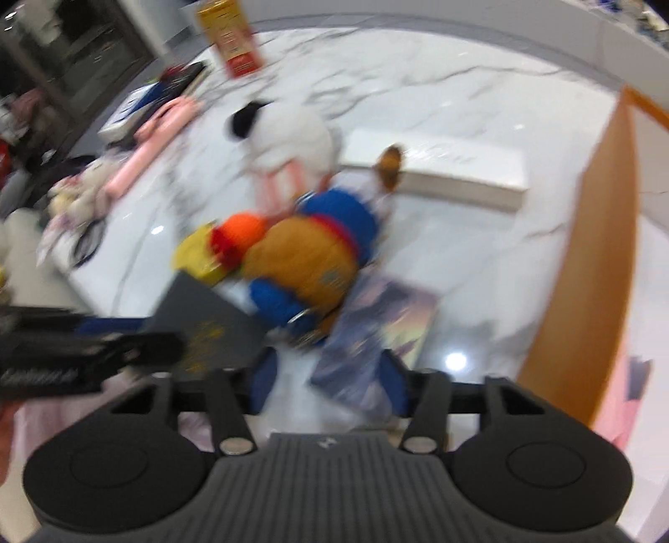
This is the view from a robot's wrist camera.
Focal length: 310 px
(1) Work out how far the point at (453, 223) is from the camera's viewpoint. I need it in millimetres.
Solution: 217
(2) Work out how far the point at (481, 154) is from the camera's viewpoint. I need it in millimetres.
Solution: 204
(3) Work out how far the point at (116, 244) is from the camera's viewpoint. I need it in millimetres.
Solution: 307
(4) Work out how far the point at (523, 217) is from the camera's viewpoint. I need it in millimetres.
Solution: 205
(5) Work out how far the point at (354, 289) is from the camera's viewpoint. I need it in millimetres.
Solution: 191
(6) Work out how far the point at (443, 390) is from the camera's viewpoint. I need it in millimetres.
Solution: 80
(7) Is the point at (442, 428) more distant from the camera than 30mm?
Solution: yes
